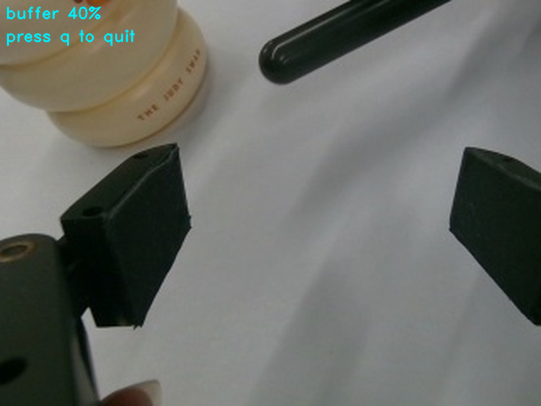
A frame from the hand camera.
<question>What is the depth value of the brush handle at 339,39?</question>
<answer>132 mm.</answer>
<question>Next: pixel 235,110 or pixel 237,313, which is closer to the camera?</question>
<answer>Pixel 237,313.</answer>
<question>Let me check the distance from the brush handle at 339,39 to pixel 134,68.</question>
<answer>105 mm.</answer>
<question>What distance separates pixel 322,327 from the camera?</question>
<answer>145 mm.</answer>
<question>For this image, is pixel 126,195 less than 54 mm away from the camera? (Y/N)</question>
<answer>N.</answer>
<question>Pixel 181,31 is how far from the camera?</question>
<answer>206 mm.</answer>
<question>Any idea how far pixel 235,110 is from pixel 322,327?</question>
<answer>129 mm.</answer>
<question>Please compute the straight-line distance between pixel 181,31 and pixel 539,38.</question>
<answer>185 mm.</answer>
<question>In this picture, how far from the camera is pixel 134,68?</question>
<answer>183 mm.</answer>
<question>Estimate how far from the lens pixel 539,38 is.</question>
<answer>170 mm.</answer>
